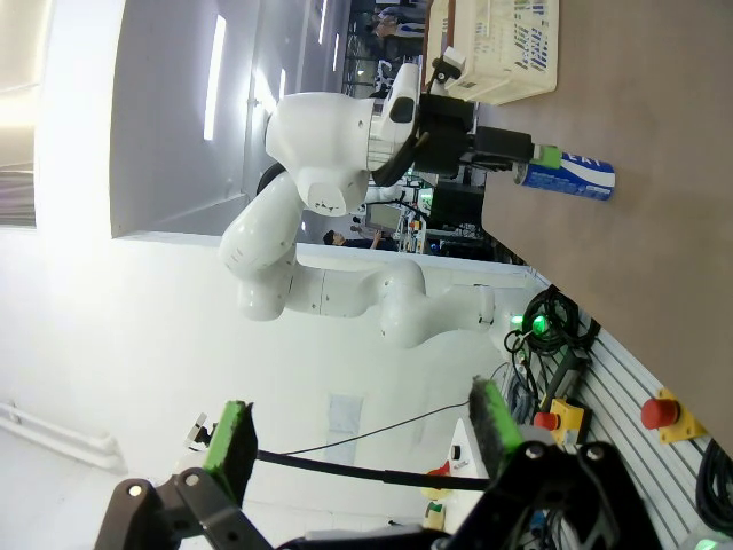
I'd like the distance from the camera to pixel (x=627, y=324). 0.418 m.
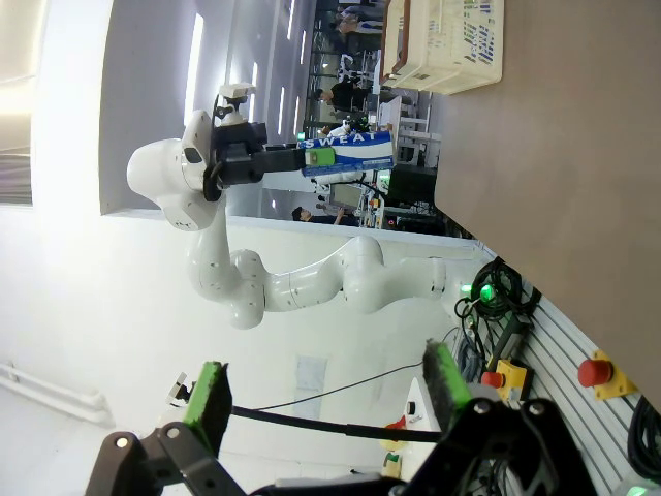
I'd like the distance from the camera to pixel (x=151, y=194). 0.557 m.
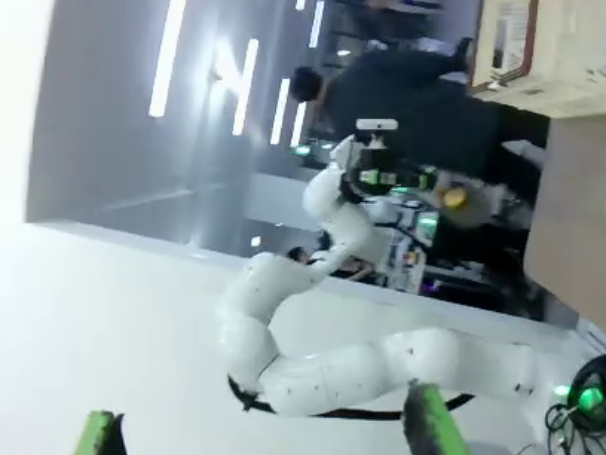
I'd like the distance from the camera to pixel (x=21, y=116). 1.874 m.
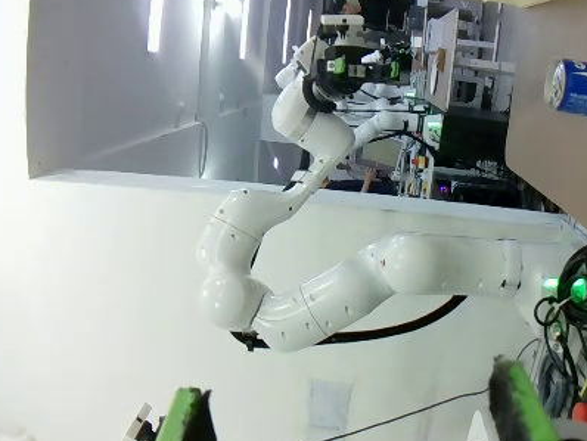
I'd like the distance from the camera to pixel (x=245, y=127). 5.002 m.
